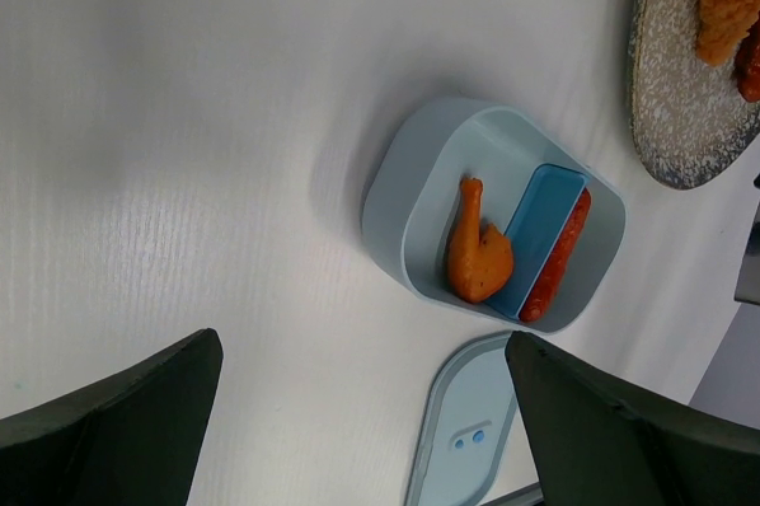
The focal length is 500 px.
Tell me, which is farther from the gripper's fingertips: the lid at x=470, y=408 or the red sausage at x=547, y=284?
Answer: the lid
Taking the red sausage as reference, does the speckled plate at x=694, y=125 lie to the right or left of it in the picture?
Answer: right
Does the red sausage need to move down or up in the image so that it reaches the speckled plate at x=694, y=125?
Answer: up
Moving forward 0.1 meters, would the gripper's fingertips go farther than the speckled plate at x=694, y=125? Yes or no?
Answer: no
